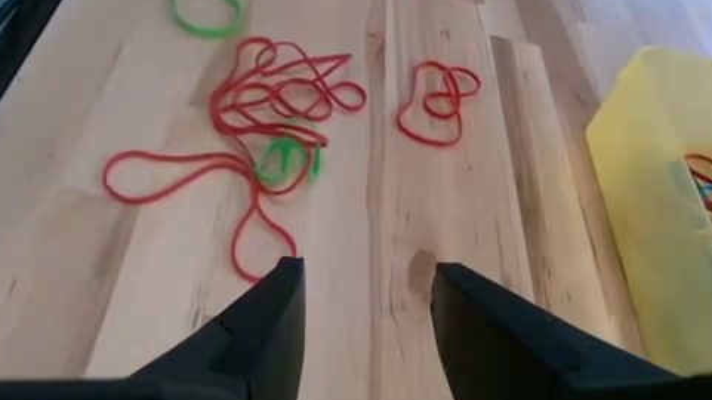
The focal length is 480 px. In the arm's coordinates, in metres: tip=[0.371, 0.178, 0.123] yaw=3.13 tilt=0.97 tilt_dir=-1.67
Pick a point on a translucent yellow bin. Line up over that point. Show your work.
Translucent yellow bin: at (690, 102)
Spot straight below the gripper: (314, 398)
Error right in the image ~ 0.258 m
Error up in the image ~ 0.197 m
Image right, in the arm's axes = (cos(yaw), sin(yaw)) = (cos(3.13), sin(3.13)) = (-1.000, 0.012)
Image up, in the arm's axes = (-sin(yaw), cos(yaw)) = (-0.012, -1.000)
Move = error right * image right + error up * image up = 0.258 * (-1.000, 0.012) + 0.197 * (-0.012, -1.000) = (-0.260, -0.194) m
Target = tip + move = (0.371, 0.178) + (-0.260, -0.194) = (0.111, -0.016) m
Length of the move = sqrt((-0.260)**2 + (-0.194)**2) = 0.324 m
Already lined up (within 0.02 m)? 0.324 >= 0.02, so no
